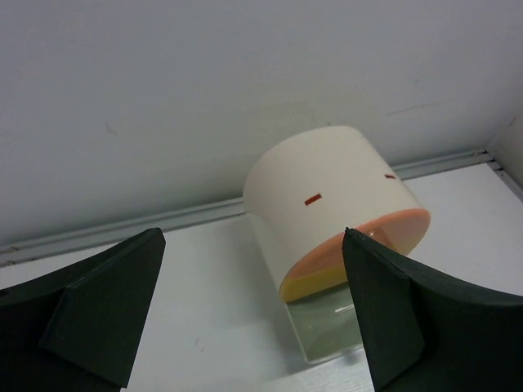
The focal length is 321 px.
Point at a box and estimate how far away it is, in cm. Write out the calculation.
Location: (326, 192)
Edges: (266, 265), (419, 203)
Span in pixels = √((419 - 266)² + (265 - 203)²) = 165 px
True span ≈ 22.0 cm
Distance = focal length × true span / span in pixels = 321 × 22.0 / 165 = 42.8 cm
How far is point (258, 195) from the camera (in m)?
0.467
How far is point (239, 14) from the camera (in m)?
0.425
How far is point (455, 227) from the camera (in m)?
0.668
